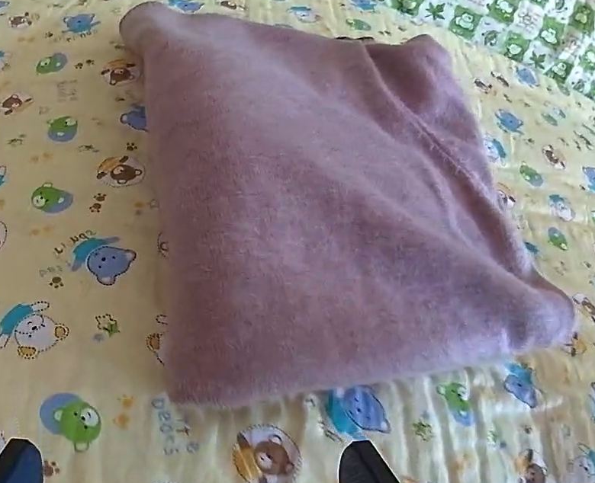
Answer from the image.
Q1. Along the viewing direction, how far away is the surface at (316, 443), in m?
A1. about 0.204 metres

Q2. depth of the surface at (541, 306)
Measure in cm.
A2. about 23.6 centimetres

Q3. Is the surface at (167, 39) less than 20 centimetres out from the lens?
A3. no

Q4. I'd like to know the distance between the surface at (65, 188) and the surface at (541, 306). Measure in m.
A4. about 0.291 metres

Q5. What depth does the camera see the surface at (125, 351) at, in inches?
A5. about 8.2 inches

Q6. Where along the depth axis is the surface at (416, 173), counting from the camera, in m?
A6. about 0.275 metres

